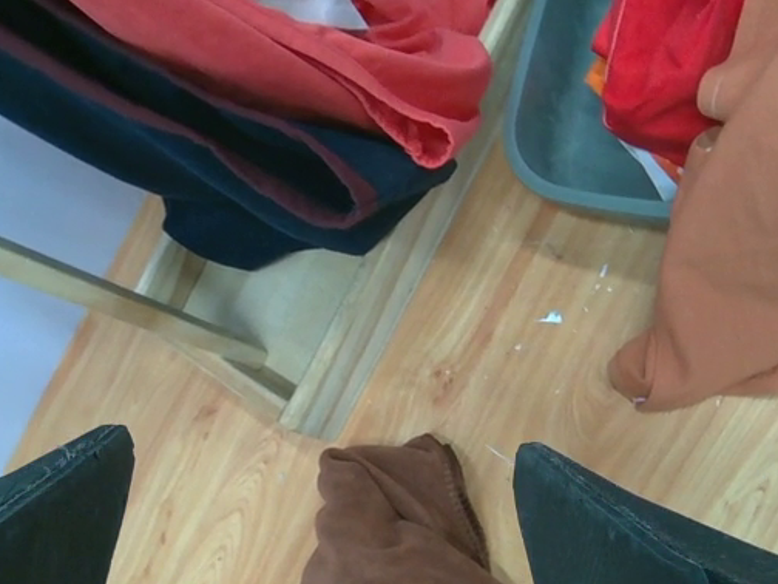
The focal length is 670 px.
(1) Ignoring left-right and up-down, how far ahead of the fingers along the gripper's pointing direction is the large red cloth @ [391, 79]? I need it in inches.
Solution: The large red cloth @ [391, 79]: 9.4 inches.
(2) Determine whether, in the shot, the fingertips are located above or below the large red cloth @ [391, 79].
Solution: The fingertips appear below the large red cloth @ [391, 79] in the shot.
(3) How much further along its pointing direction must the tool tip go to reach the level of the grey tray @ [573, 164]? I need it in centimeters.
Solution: Estimated 30.3 centimeters.
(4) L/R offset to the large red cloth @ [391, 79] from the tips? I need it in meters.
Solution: From here, 0.030 meters right.
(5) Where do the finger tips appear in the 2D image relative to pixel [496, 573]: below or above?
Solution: In the 2D image, the finger tips are above pixel [496, 573].
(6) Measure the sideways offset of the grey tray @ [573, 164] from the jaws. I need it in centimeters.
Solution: Looks like 15.9 centimeters right.
